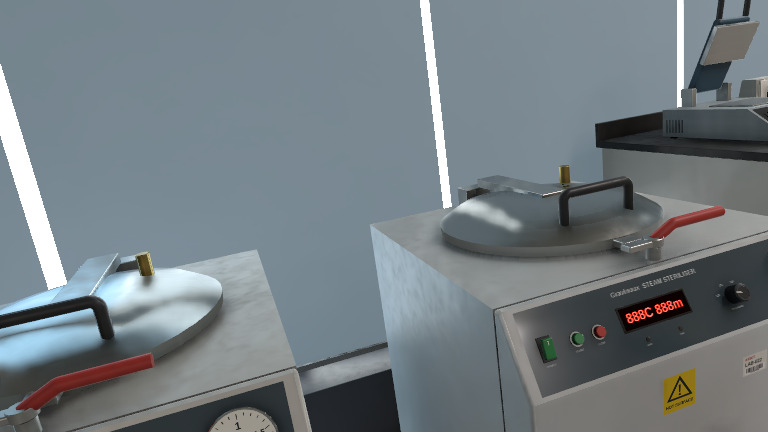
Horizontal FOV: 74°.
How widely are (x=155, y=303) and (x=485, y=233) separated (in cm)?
57.3

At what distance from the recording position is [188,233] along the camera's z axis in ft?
4.84

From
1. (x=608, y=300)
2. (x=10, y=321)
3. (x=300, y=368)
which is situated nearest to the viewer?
(x=10, y=321)

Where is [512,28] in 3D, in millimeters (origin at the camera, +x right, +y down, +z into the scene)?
(419, -611, 1675)

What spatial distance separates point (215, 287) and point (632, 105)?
164.4cm

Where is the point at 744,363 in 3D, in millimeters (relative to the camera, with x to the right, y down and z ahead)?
(555, 227, 792)

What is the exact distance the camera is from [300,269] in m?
1.60

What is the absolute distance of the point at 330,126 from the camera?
5.074 feet

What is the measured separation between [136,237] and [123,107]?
1.164 feet

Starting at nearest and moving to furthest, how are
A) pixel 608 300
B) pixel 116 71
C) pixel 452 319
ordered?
pixel 608 300
pixel 452 319
pixel 116 71

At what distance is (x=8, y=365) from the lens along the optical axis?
0.66 meters

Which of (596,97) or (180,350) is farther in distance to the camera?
(596,97)

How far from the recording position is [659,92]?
6.261ft

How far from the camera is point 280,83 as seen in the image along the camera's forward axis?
58.21 inches

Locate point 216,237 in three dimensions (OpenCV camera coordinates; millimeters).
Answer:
(-490, 63, 1502)

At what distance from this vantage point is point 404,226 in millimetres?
1218

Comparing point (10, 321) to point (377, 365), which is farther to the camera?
point (377, 365)

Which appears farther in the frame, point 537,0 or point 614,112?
point 614,112

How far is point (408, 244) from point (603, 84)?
1.17 metres

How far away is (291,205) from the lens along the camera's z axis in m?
1.55

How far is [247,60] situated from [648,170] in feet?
4.04

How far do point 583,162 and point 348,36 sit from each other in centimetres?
95.6

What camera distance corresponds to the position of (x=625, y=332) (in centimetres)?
73.7
